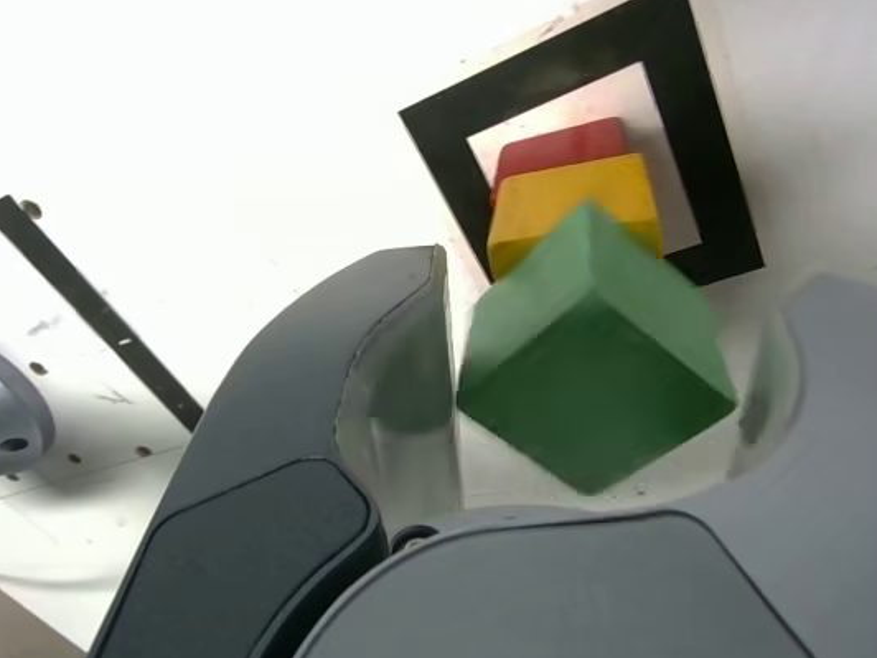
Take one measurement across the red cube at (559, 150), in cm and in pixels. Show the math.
Physical span ≈ 4.3 cm
Opposite edges: (496, 171), (624, 130)
Apparent span = √((624 − 496)² + (171 − 130)²) = 134 px
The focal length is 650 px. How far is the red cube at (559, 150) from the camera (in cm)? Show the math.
Depth = focal length × physical span ÷ apparent span = 650 × 4.3 ÷ 134 = 20.9 cm
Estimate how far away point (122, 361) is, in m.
0.318
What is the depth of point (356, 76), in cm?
21.8
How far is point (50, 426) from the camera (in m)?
0.355
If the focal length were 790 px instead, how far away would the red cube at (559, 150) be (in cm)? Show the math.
Depth = focal length × physical span ÷ apparent span = 790 × 4.3 ÷ 134 = 25.4 cm
